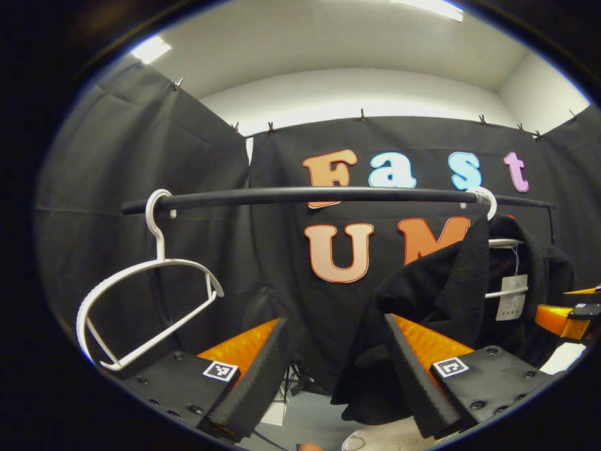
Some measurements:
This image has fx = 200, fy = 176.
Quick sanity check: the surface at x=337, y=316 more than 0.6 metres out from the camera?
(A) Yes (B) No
A

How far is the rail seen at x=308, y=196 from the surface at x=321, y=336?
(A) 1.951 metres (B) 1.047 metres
B

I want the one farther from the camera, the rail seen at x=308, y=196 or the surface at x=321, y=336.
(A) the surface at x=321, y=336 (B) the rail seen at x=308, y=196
A

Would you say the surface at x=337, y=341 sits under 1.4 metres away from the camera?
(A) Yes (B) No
A

